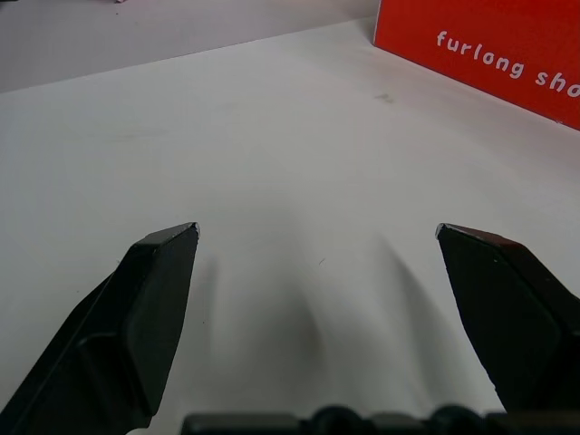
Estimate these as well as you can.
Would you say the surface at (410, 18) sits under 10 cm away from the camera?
No
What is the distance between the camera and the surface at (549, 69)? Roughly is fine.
19 cm
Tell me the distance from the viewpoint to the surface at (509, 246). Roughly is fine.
8 cm
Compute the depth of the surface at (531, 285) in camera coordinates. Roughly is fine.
7 cm
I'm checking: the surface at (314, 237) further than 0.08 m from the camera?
Yes
